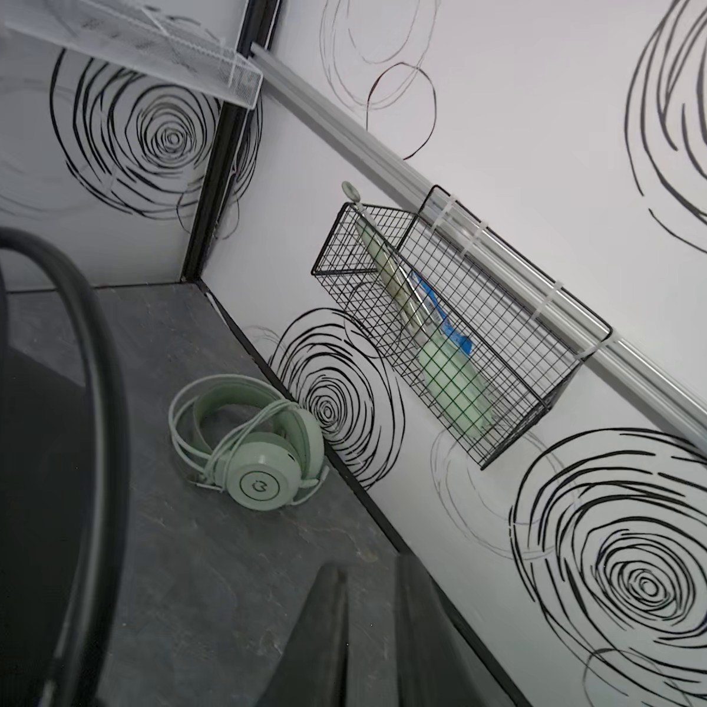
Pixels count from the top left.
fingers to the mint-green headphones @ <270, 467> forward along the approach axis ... 32.3 centimeters
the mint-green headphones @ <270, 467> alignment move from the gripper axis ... 12.0 centimeters left, 25.7 centimeters down
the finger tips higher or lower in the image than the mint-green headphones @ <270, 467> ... lower
